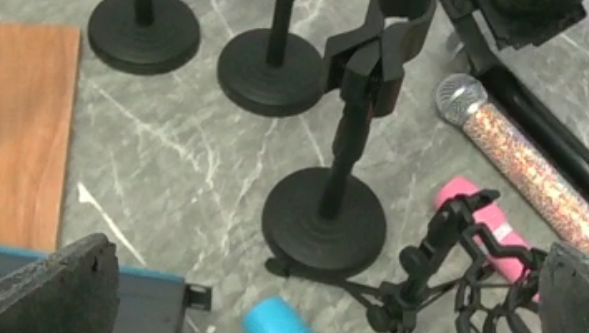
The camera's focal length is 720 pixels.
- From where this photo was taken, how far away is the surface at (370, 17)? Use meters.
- It's 0.460 m away.
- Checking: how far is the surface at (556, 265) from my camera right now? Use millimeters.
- Close to 132 mm.
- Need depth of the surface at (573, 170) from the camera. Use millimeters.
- Somewhere near 697 mm.
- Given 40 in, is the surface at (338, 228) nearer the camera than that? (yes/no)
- Yes
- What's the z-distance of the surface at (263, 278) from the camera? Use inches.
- About 23.8 in.
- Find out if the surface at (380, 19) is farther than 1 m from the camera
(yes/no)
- No
